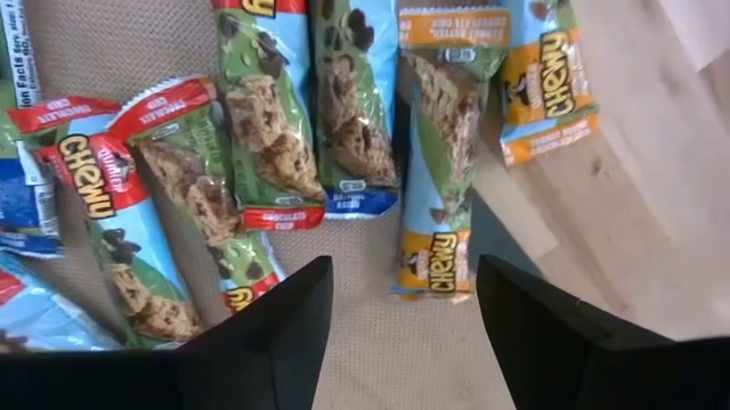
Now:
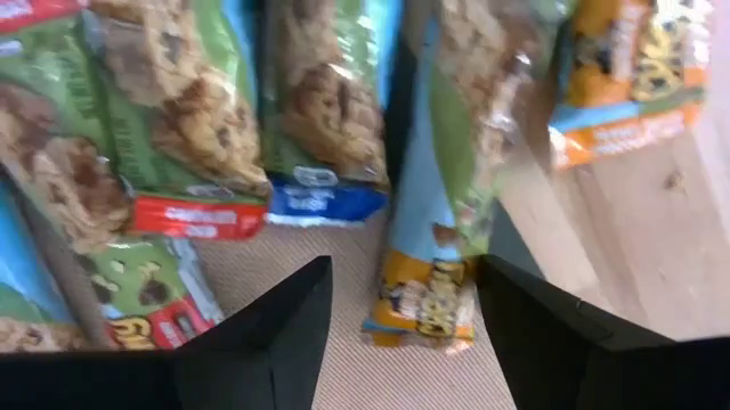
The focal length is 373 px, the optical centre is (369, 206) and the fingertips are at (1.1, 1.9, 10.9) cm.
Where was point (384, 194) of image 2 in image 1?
[397, 192]
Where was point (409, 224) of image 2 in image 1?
[415, 211]
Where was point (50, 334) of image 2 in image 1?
[183, 308]
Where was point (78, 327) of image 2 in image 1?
[193, 304]
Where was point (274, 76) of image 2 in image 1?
[323, 127]
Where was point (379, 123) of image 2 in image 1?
[388, 148]
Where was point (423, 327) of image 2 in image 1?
[434, 285]
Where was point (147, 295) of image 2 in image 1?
[251, 272]
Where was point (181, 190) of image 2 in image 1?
[272, 201]
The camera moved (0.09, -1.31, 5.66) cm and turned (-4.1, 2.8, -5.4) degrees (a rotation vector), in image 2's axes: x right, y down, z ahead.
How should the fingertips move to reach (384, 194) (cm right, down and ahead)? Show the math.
Match in image 1: (397, 192)
Lens distortion: small
Without the rotation = (397, 192) rotated by (4.1, -2.8, 5.4) degrees = (381, 167)
Shift in y = 167 - 194 = -27 px
Pixels from centre = 167 - 206 = -39 px
Depth = (focal length · move down - pixels from centre · move ahead) / shift = (373 · (-1.31) - (-39) · 5.66) / (-27) = (-488.63 - (-220.74)) / (-27) = -267.89 / (-27) = 9.9 cm
Right of the camera = (x - centre x) · depth / focal length = (384 - 369) · 9.9 / 373 = 0.4 cm
Down from the camera = (y - centre y) · depth / focal length = (194 - 206) · 9.9 / 373 = -0.3 cm
Offset = (right, down, depth) - fingertips = (0.4, -0.3, 9.9) - (1.1, 1.9, 10.9) = (-0.7, -2.2, -1.0) cm
Would the fingertips close on that exact spot? no
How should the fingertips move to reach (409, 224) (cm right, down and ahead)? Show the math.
Match in image 1: (415, 211)
Lens distortion: small
Without the rotation = (415, 211) rotated by (4.1, -2.8, 5.4) degrees = (397, 188)
Shift in y = 188 - 224 = -36 px
Pixels from centre = 188 - 206 = -18 px
Depth = (focal length · move down - pixels from centre · move ahead) / shift = (373 · (-1.31) - (-18) · 5.66) / (-36) = (-488.63 - (-101.88)) / (-36) = -386.75 / (-36) = 10.7 cm
Right of the camera = (x - centre x) · depth / focal length = (409 - 369) · 10.7 / 373 = 1.1 cm
Down from the camera = (y - centre y) · depth / focal length = (224 - 206) · 10.7 / 373 = 0.5 cm
Offset = (right, down, depth) - fingertips = (1.1, 0.5, 10.7) - (1.1, 1.9, 10.9) = (0.0, -1.4, -0.2) cm
Would the fingertips close on that exact spot? maybe
